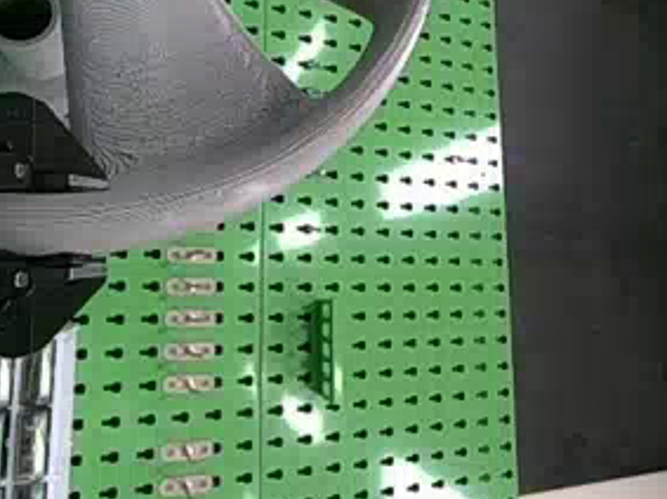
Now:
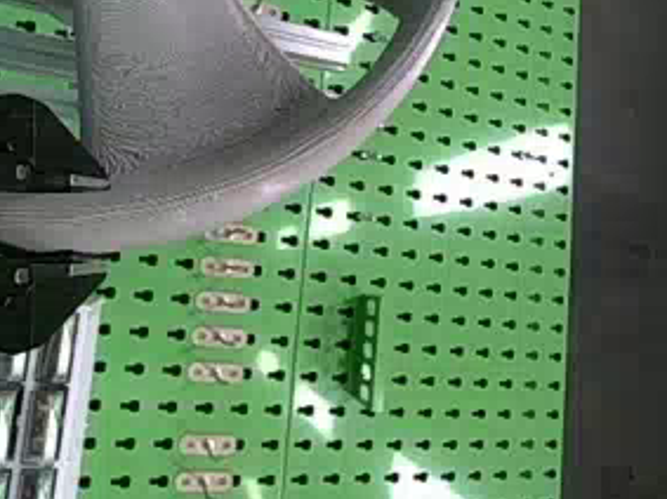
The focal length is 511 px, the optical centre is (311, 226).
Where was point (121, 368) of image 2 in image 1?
[100, 388]
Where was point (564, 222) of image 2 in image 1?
[498, 216]
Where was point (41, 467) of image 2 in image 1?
[32, 481]
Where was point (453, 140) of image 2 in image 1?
[390, 151]
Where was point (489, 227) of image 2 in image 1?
[429, 227]
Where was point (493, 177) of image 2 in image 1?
[430, 182]
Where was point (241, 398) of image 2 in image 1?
[214, 405]
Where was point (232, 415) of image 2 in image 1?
[207, 421]
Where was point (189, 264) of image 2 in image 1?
[156, 287]
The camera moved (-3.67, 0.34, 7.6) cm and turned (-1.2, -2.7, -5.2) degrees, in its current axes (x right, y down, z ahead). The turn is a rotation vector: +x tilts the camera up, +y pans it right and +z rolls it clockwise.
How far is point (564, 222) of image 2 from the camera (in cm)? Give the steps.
Match in image 1: (498, 216)
Lens distortion: small
Corrected for the turn = (498, 216) rotated by (1.2, 2.7, 5.2) degrees = (526, 223)
Shift in x = 526 - 564 = -38 px
Pixels from centre = 526 - 311 = 215 px
Depth = (focal length * move right - pixels from centre * move ahead) / shift = (511 * (-3.67) - 215 * 7.6) / (-38) = (-1875.37 - 1634) / (-38) = -3509.37 / (-38) = 92.4 cm
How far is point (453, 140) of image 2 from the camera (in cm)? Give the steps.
Match in image 1: (390, 151)
Lens distortion: small
Corrected for the turn = (390, 151) rotated by (1.2, 2.7, 5.2) degrees = (422, 148)
Shift in x = 422 - 453 = -31 px
Pixels from centre = 422 - 311 = 111 px
Depth = (focal length * move right - pixels from centre * move ahead) / shift = (511 * (-3.67) - 111 * 7.6) / (-31) = (-1875.37 - 843.6) / (-31) = -2718.97 / (-31) = 87.7 cm
